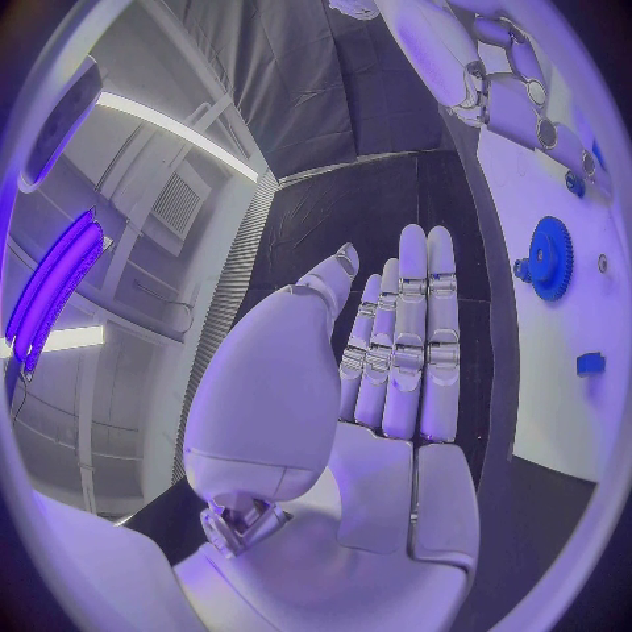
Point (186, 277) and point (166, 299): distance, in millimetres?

Approximately 303 mm.

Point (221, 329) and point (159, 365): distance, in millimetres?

Approximately 865 mm.

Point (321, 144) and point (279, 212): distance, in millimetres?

Approximately 518 mm.

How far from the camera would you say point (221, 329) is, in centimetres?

Approximately 120.8 cm.

